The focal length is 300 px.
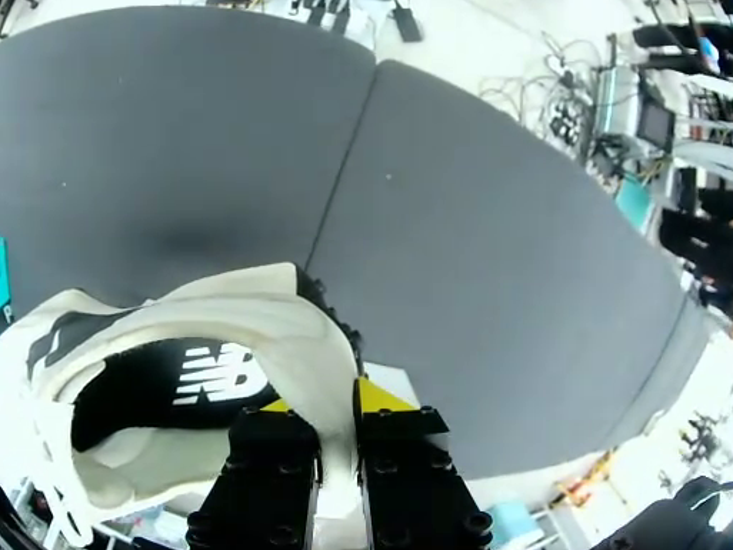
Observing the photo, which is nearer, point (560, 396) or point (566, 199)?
point (566, 199)

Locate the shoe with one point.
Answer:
[170,375]

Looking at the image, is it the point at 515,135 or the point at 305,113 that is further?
the point at 515,135

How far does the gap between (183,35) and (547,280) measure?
2.005 feet

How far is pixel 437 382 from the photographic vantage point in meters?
0.439

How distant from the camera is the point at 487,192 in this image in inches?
13.83

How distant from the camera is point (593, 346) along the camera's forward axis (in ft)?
1.647

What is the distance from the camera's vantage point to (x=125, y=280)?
309 mm

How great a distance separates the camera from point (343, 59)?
0.273 meters

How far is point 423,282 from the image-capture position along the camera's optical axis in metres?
0.377

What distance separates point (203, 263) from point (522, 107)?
1.342m

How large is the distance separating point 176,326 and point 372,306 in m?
0.295

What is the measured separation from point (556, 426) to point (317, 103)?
835 millimetres

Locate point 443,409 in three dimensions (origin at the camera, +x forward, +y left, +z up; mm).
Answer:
(464, -133, -226)

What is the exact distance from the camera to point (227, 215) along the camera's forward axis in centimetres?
31.0

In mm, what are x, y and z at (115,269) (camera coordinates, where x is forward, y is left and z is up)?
(301, 335, 5)

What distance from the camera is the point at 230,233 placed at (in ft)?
1.041

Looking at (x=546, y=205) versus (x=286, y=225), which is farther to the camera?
(x=546, y=205)
